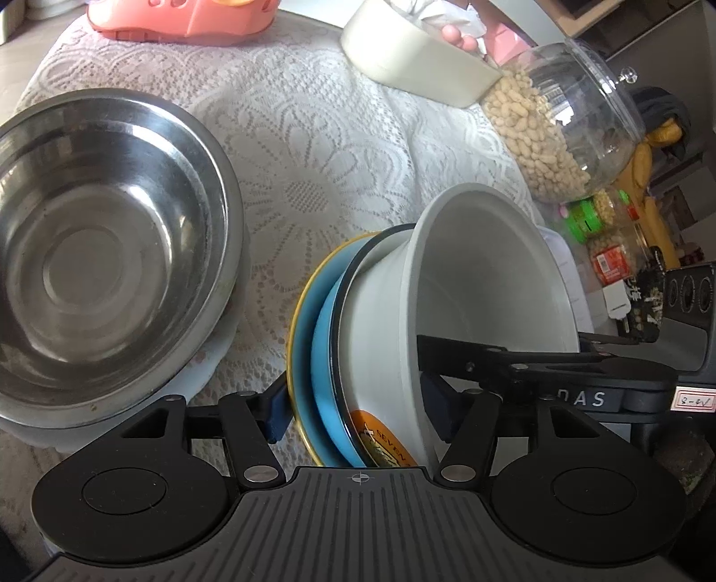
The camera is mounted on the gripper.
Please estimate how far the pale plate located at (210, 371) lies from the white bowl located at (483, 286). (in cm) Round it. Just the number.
15
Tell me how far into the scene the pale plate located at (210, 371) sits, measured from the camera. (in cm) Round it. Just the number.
13
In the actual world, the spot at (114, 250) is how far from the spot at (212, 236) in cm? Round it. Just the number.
7
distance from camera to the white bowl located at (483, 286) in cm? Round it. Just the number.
18
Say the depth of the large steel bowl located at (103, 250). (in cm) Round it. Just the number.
14
